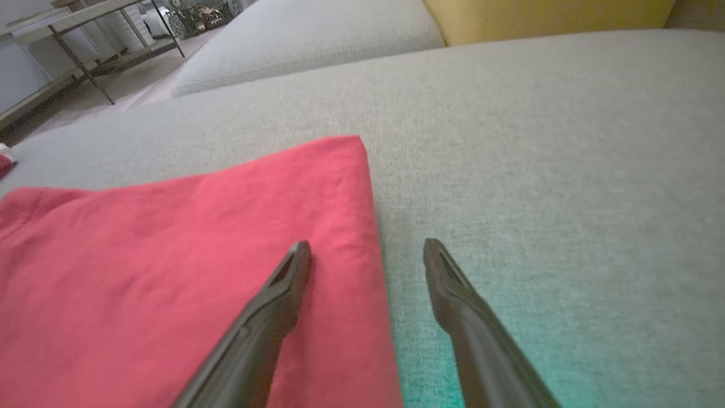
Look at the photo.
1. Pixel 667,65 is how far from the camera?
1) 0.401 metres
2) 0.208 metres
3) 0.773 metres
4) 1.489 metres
2) 0.208 metres
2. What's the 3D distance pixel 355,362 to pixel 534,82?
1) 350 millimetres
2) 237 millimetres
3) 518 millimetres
2) 237 millimetres
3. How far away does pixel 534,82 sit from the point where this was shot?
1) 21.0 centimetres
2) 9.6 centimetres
1) 21.0 centimetres
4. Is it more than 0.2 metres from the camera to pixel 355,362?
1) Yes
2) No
2) No
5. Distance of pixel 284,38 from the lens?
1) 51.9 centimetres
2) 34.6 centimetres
1) 51.9 centimetres
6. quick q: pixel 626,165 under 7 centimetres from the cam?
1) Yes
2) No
2) No
